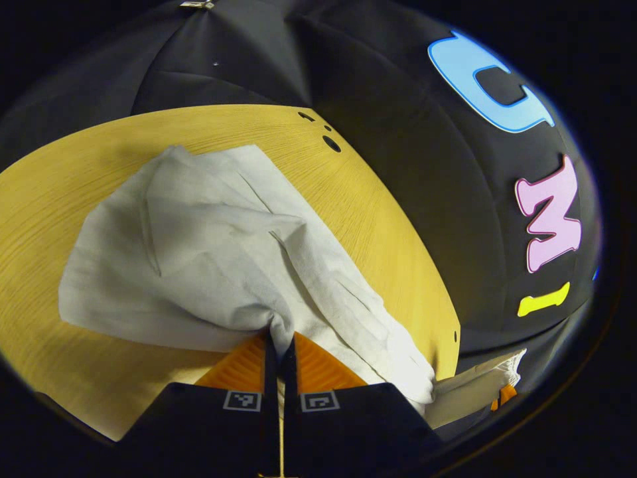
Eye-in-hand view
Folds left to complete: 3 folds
Q1. Depth estimate for the point at (x=214, y=245), please. [centimeters] Answer in JSON.
A1. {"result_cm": 13.2}

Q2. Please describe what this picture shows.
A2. A wide-angle view shows a gripper with orange fingers pinching a crumpled, whitish cloth on a yellowish wood-like surface, with black material and colourful letter shapes behind it.

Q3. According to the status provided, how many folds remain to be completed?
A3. There are 3 folds left to complete.

Q4. distance from point (x=398, y=346) to point (x=352, y=120)? [centimeters] Answer in JSON.
A4. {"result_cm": 58.6}

Q5. Let me know the depth of point (x=393, y=363). [centimeters] Answer in JSON.
A5. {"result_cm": 22.3}

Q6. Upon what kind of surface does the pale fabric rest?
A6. The pale fabric rests on a yellowish surface that resembles wood.

